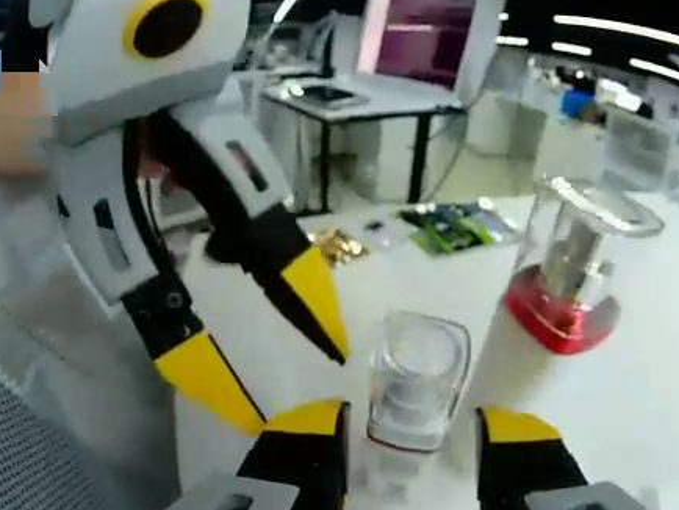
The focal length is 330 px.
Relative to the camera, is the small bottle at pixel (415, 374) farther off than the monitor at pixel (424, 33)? nope
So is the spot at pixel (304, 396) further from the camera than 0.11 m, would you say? yep
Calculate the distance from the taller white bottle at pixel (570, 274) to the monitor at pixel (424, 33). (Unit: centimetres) about 60.8 cm
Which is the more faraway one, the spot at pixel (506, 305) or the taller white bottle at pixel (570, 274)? the spot at pixel (506, 305)
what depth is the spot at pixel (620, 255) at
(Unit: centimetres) about 7.2 cm
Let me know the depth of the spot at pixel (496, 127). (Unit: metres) about 2.966 m
